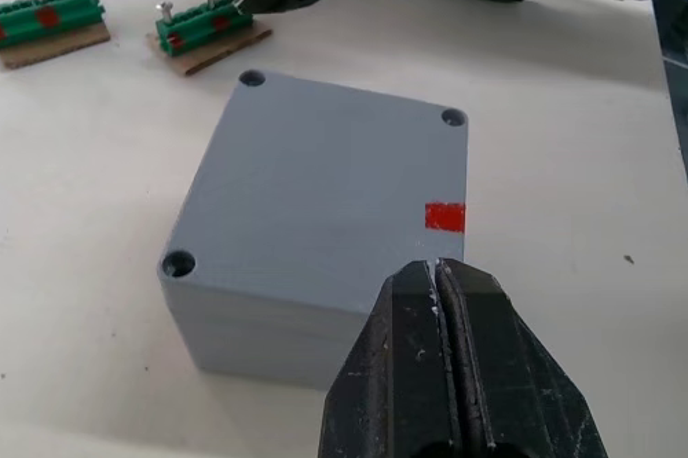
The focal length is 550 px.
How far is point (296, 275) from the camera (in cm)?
12.8
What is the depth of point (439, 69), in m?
0.270
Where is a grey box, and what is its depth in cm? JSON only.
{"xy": [324, 180], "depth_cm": 14.5}
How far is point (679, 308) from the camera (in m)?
0.212
